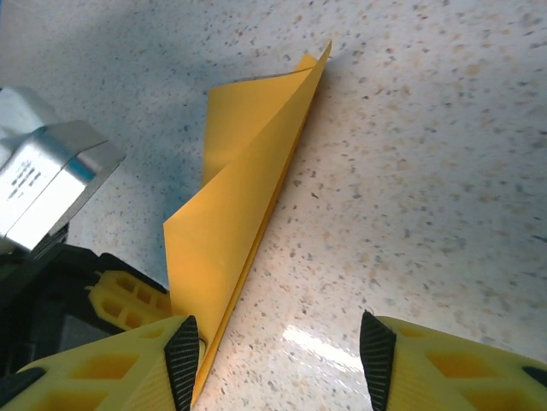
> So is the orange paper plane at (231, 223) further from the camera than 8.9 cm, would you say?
yes
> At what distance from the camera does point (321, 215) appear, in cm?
15.4 cm
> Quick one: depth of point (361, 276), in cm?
14.1 cm
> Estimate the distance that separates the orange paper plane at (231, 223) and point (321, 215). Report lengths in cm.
4.2 cm
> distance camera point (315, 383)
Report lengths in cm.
15.2 cm
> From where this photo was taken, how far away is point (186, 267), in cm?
15.0 cm
